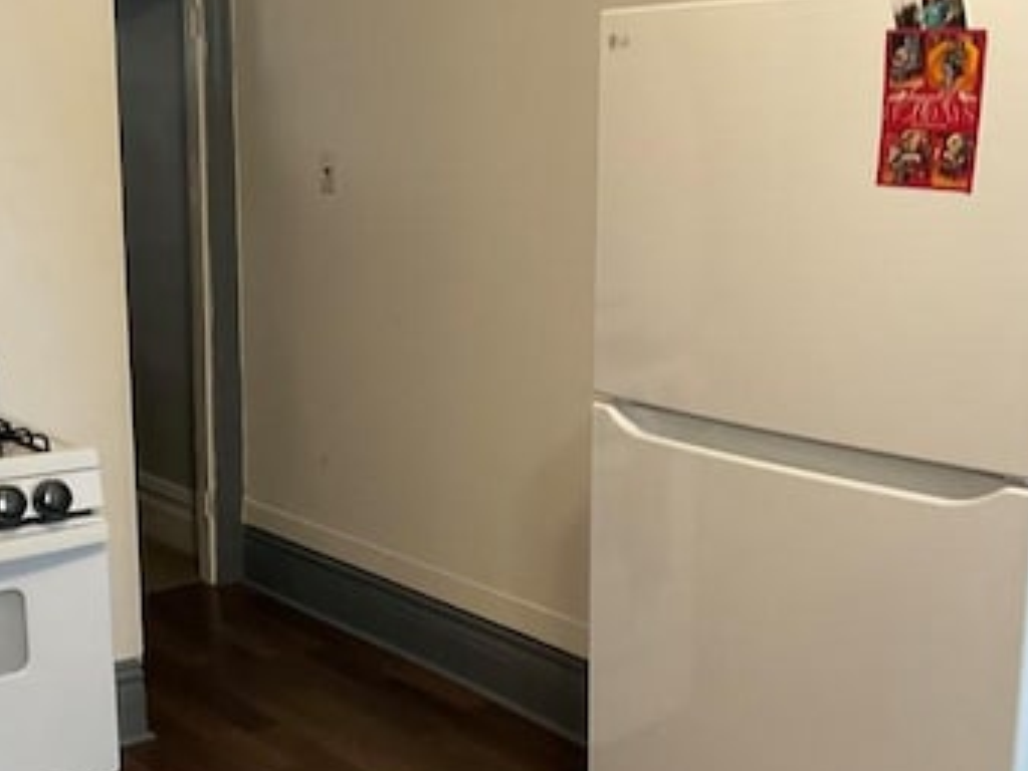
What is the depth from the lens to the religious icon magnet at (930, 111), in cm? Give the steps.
Edges: (937, 28), (924, 191)
Physical span parallel to the image plane ≈ 18.7 cm
Apparent span = sqrt((937 - 924)^2 + (191 - 28)^2) = 164 px
Focal length ≈ 1650 px
Distance = focal length * physical span / apparent span = 1650 * 18.7 / 164 = 188.1 cm
